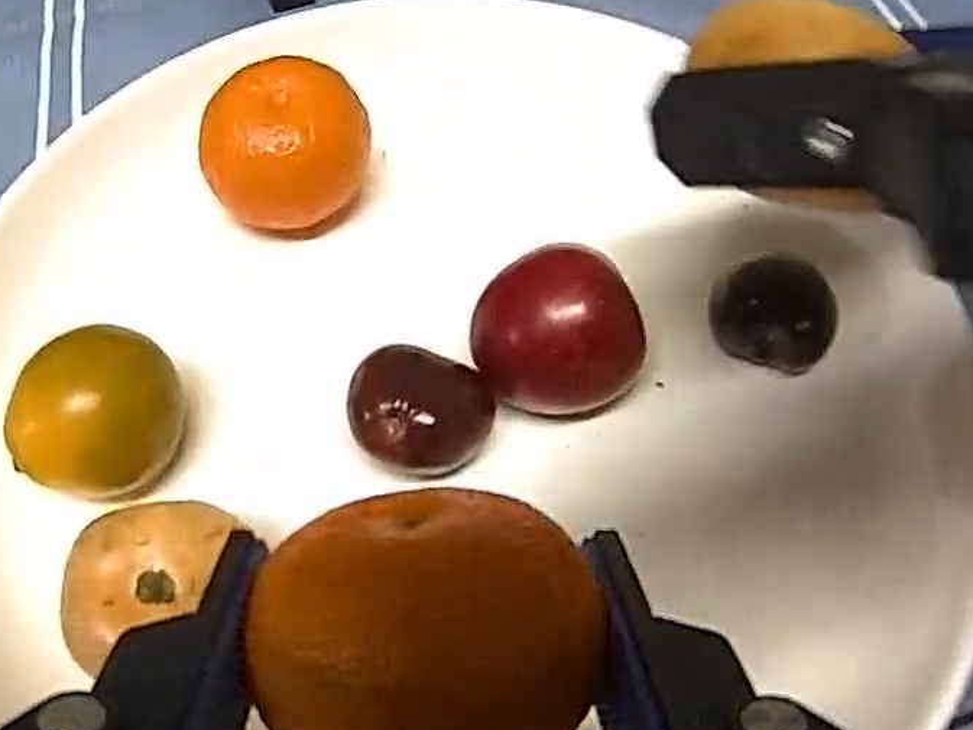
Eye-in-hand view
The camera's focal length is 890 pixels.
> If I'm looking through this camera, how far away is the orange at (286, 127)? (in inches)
8.5 inches
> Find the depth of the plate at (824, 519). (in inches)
7.5 inches
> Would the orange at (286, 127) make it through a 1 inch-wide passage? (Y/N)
N
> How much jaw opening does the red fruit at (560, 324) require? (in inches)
1.5 inches
